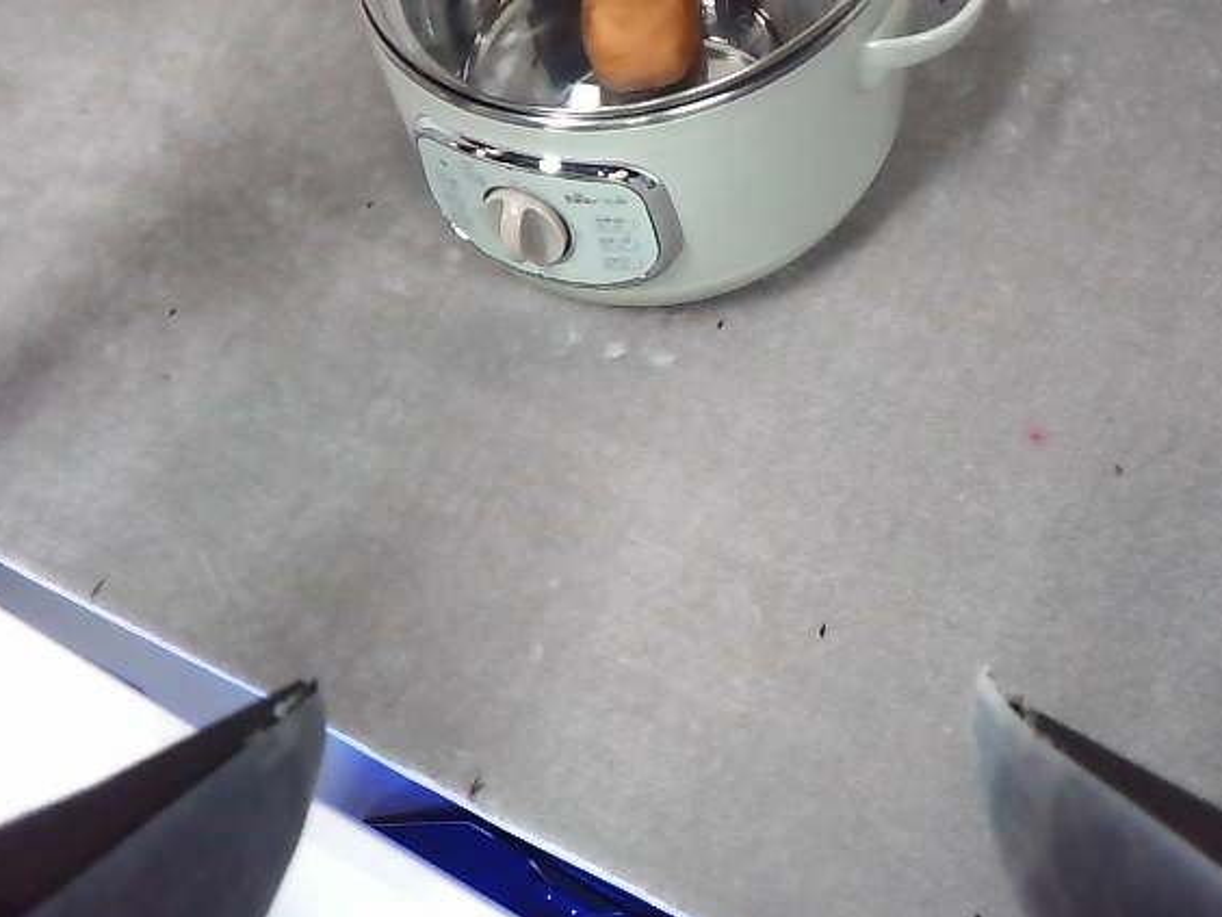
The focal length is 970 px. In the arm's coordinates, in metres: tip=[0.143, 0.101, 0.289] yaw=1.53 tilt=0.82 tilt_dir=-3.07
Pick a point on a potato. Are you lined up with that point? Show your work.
Potato: pixel (638, 42)
Where the gripper would land, going straight down: (741, 882)
Error right in the image ≈ -0.033 m
Error up in the image ≈ 0.347 m
Image right, in the arm's axes = (cos(yaw), sin(yaw)) = (cos(1.53), sin(1.53)) = (0.041, 0.999)
Image up, in the arm's axes = (-sin(yaw), cos(yaw)) = (-0.999, 0.041)
Move = error right × image right + error up × image up = -0.033 × (0.041, 0.999) + 0.347 × (-0.999, 0.041) = (-0.348, -0.019) m
Target = tip + move = (0.143, 0.101) + (-0.348, -0.019) = (-0.205, 0.082) m
Distance to move = √((-0.348)² + (-0.019)²) = 0.349 m
Lined up (within 0.02 m)? 0.349 ≥ 0.02, so no
